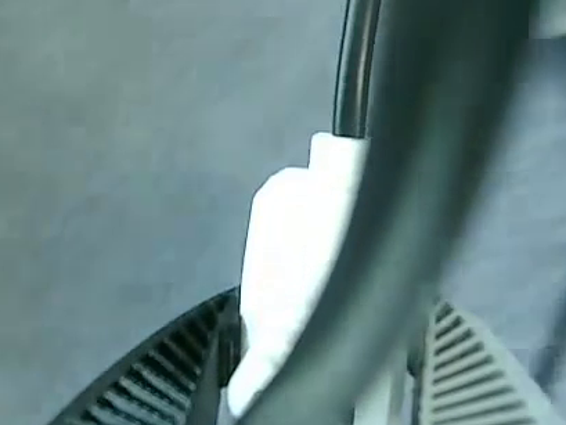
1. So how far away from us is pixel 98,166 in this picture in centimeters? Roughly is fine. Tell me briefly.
Looks like 26cm.
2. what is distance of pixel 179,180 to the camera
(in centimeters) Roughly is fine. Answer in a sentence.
The camera is 25cm from pixel 179,180.
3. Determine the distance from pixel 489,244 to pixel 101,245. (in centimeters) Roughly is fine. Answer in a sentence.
That's roughly 16cm.
